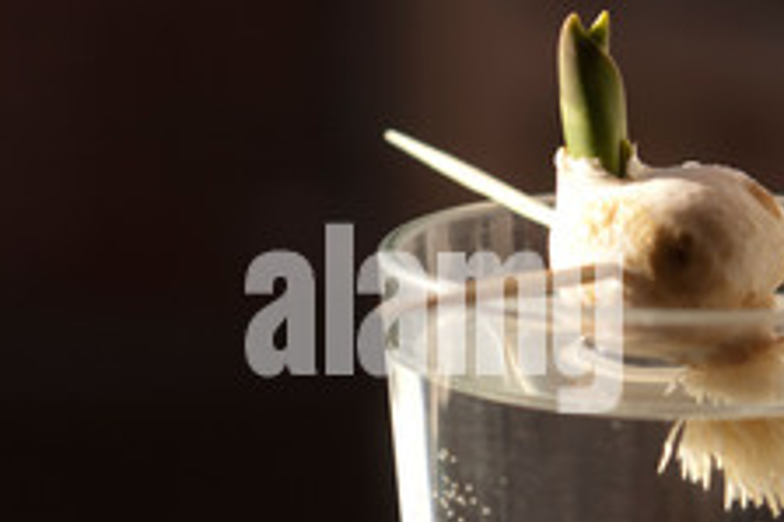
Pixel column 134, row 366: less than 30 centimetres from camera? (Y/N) N
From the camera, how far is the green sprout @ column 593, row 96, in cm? Around 39.9 centimetres
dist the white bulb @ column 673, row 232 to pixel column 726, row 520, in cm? Around 3.6 centimetres
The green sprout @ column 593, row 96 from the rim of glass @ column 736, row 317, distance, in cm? Around 3.4 centimetres
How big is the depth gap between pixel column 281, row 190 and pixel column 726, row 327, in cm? Around 14.0 centimetres
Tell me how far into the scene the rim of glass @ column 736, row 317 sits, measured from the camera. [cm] Around 38.4 centimetres
